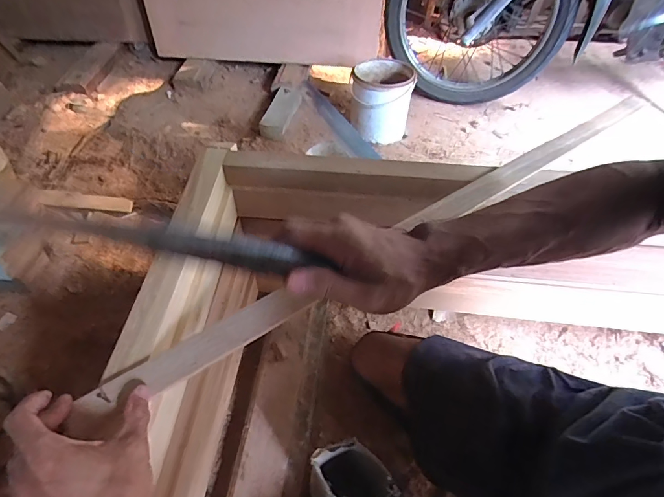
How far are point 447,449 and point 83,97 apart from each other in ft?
4.788

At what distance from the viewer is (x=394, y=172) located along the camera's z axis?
1.881ft

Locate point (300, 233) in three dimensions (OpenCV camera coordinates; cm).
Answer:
(-2.3, -1.0, 27.9)

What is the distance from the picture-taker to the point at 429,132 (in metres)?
1.252

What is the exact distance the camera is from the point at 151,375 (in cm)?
36.5

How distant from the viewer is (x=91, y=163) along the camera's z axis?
43.35 inches

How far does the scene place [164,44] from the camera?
1.419 m

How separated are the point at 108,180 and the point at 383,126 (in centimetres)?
79.5

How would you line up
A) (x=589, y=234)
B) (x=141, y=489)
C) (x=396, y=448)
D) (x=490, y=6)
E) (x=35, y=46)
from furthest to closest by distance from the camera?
(x=35, y=46) > (x=490, y=6) > (x=396, y=448) > (x=589, y=234) > (x=141, y=489)

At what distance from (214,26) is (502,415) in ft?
4.778

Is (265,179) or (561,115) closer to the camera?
(265,179)

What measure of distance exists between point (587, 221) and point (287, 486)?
1.793 feet

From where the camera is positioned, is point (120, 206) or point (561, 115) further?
point (561, 115)

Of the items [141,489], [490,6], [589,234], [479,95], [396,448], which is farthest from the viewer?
[479,95]

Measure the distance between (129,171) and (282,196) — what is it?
2.413ft

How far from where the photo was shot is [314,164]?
0.574m

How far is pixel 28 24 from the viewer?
4.824 feet

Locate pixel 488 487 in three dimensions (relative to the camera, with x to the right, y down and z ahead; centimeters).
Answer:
(19.8, 30.5, 51.2)

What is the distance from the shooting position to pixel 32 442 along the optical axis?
0.268 metres

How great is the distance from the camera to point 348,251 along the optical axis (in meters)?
0.280

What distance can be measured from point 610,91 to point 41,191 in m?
1.842

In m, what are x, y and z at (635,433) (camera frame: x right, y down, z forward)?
(0.309, 0.189, 0.419)
